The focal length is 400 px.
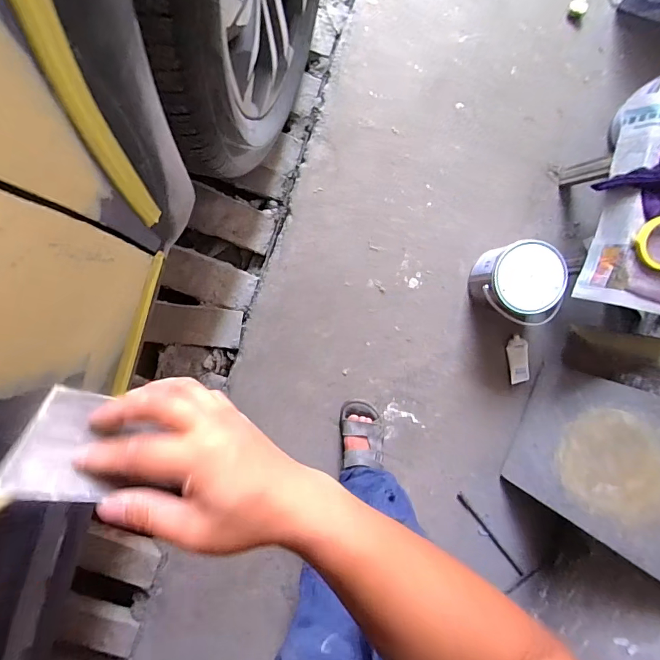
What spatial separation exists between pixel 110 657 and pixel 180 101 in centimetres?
138.0

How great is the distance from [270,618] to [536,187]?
4.363 ft

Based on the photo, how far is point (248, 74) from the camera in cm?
67.7

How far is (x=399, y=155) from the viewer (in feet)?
3.287

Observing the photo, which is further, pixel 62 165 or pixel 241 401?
pixel 241 401

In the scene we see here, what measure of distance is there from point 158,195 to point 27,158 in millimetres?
196

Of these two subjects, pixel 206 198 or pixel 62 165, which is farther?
pixel 206 198

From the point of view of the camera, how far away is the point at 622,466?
30.96 inches

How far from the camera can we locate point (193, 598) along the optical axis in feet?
3.700

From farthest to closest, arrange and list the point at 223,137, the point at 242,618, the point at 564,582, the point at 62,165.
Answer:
1. the point at 242,618
2. the point at 564,582
3. the point at 223,137
4. the point at 62,165

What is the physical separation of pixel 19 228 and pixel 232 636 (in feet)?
4.048

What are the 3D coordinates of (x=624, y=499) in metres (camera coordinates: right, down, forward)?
(0.575, 0.332, 0.785)

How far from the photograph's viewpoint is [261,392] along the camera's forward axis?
101.9 cm

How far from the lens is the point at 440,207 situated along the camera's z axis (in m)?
1.008

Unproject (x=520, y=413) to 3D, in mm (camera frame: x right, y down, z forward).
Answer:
(476, 209, 1003)

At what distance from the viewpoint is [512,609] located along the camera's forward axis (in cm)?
28.1

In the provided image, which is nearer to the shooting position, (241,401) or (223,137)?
(223,137)

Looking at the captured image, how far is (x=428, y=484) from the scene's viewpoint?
3.431ft

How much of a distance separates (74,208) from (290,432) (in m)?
0.767

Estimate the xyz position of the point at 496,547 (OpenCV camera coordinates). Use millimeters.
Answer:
(434, 569, 1050)

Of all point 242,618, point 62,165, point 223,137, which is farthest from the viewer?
point 242,618

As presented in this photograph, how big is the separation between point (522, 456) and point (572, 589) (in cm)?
32.0

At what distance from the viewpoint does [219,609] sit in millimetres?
1128
